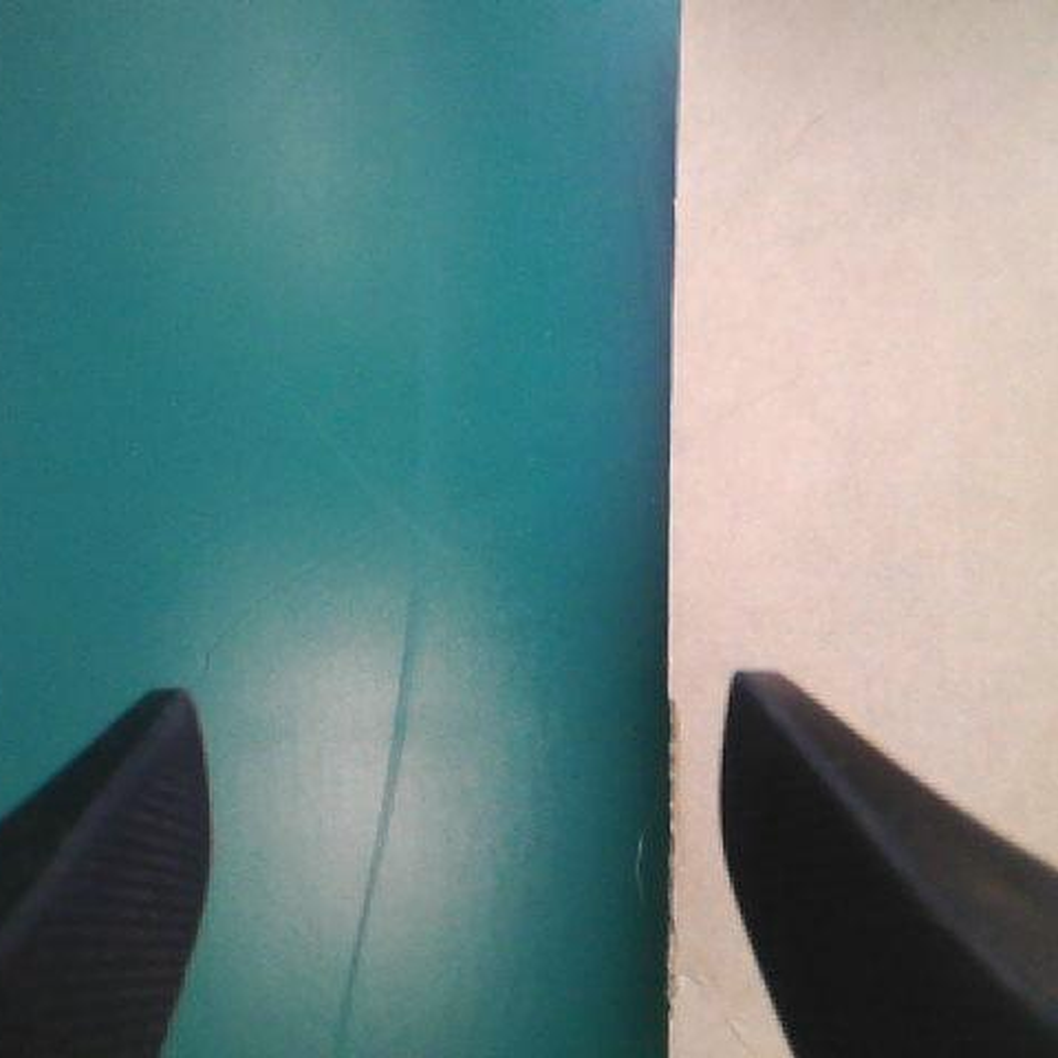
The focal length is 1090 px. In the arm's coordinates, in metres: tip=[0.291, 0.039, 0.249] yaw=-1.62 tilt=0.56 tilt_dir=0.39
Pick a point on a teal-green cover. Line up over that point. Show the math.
Teal-green cover: at (276, 296)
Spot straight below the gripper: (634, 680)
Gap right in the image ≈ -0.106 m
Gap up in the image ≈ 0.120 m
Image right, in the arm's axes = (cos(yaw), sin(yaw)) = (cos(-1.62), sin(-1.62)) = (-0.049, -0.999)
Image up, in the arm's axes = (-sin(yaw), cos(yaw)) = (0.999, -0.049)
Move = gap right × image right + gap up × image up = -0.106 × (-0.049, -0.999) + 0.120 × (0.999, -0.049) = (0.125, 0.100) m
Target = tip + move = (0.291, 0.039) + (0.125, 0.100) = (0.416, 0.139) m
Length of the move = √(0.125² + 0.100²) = 0.160 m
Lined up before moving (within 0.02 m)? 0.160 ≥ 0.02, so no
